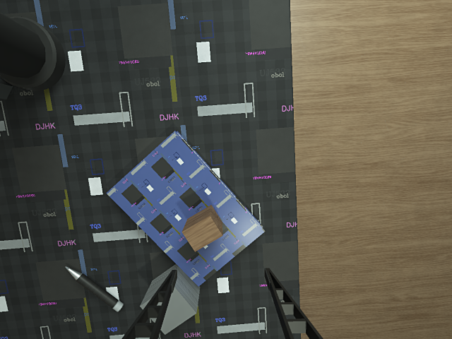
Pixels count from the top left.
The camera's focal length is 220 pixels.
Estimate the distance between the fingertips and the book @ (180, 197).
18.5 centimetres

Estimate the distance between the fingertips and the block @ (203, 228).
13.1 centimetres

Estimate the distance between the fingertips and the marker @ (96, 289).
30.4 centimetres

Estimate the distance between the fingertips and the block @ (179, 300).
19.7 centimetres

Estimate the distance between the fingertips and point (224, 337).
31.2 centimetres

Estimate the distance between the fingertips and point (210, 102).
24.2 centimetres

